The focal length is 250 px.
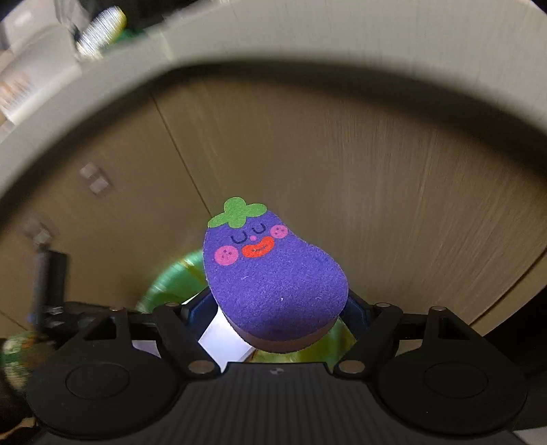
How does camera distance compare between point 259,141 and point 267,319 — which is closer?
point 267,319

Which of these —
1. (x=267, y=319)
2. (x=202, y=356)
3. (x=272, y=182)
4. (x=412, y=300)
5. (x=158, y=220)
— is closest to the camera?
(x=202, y=356)

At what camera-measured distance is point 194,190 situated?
37.8 centimetres

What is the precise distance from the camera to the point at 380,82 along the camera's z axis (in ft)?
0.392

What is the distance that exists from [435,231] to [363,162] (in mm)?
75

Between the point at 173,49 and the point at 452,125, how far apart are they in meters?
0.275

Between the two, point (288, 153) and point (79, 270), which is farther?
point (79, 270)

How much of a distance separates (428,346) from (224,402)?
5.7cm

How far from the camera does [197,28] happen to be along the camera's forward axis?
6.14 inches

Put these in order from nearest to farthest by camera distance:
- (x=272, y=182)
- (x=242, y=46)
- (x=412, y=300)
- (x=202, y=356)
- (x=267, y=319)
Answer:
(x=202, y=356), (x=267, y=319), (x=242, y=46), (x=412, y=300), (x=272, y=182)

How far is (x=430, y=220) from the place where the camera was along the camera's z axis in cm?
15.8

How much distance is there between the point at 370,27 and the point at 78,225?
38.1cm

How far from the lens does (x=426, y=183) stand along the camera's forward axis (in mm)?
143

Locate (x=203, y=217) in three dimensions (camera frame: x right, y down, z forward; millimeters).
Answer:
(-122, -23, 419)

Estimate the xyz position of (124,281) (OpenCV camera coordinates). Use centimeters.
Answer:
(-26.2, 8.7, 38.1)

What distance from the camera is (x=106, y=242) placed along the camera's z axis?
0.323m

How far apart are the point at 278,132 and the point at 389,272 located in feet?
0.592

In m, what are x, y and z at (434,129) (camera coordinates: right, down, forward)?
(0.090, -0.058, 0.115)

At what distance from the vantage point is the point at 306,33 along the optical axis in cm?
11.0

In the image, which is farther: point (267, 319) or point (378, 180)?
point (378, 180)

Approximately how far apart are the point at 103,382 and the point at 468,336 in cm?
10.7

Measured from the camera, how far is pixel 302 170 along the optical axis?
0.247 meters

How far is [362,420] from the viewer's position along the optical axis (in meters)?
0.037
